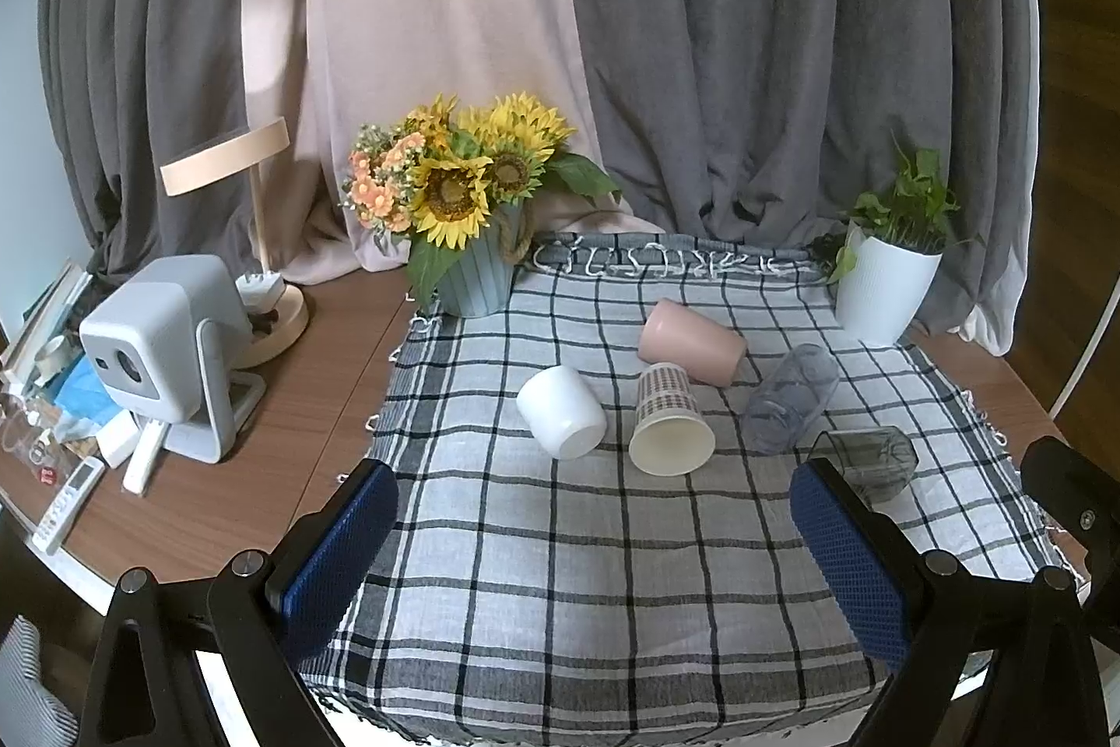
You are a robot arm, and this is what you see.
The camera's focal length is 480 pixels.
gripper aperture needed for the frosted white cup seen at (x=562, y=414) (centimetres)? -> 6.0 cm, roughly.
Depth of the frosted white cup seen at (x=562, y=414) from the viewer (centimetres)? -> The frosted white cup seen at (x=562, y=414) sits about 39.5 cm away.
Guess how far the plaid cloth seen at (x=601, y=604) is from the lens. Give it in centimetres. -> I'd estimate 30.5 cm.
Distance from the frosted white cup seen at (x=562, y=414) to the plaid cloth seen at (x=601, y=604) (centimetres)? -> 15.9 cm
